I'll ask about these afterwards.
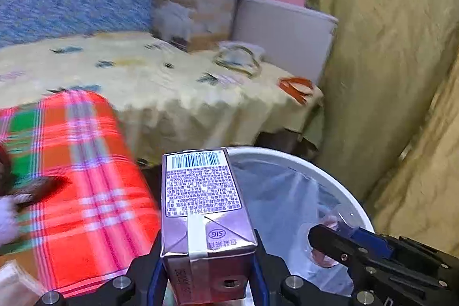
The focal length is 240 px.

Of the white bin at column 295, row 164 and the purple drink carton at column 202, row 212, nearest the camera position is the purple drink carton.
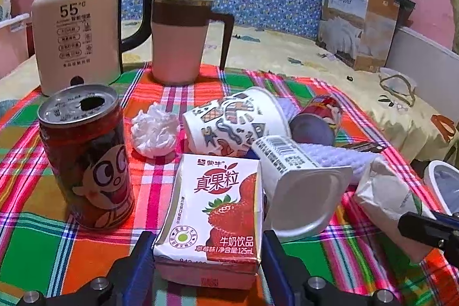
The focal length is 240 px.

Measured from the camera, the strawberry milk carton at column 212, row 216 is 12 centimeters away.
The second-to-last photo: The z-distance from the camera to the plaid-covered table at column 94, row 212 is 20 centimeters.
